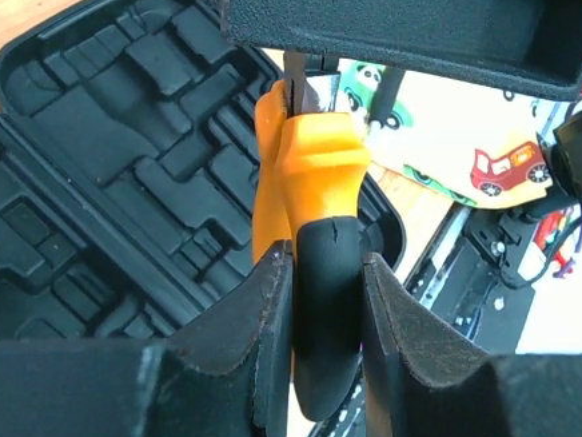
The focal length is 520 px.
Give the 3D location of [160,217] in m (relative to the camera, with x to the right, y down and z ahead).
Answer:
(-0.073, -0.001, 0.303)

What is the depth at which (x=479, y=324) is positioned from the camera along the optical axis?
1.443ft

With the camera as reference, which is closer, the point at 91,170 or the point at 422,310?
the point at 422,310

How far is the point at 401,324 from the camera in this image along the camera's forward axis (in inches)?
3.47

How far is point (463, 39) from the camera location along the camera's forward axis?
0.367ft

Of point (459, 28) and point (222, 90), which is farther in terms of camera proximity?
point (222, 90)

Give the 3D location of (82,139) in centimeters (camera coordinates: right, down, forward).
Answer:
(-11.7, -4.5, 30.0)

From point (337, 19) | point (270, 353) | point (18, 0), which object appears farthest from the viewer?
point (18, 0)

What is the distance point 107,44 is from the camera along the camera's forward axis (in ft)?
1.065

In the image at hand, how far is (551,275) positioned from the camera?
20.47 inches

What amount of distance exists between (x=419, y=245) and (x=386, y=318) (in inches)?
14.28

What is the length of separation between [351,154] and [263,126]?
0.025 metres

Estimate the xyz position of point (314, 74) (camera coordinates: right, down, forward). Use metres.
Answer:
(0.005, -0.032, 0.113)

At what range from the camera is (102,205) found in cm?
28.3

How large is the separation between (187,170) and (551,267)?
0.397 metres

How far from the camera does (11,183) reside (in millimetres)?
270

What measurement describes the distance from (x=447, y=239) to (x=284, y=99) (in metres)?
0.369

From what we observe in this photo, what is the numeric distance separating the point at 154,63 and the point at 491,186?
0.333 metres

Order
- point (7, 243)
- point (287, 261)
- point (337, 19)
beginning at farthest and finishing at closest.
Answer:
1. point (7, 243)
2. point (287, 261)
3. point (337, 19)

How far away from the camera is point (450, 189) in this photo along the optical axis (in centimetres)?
47.3

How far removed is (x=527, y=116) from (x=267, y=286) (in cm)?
52.6

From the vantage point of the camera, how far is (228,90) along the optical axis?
348mm

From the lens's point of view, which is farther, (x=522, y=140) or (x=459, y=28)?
(x=522, y=140)
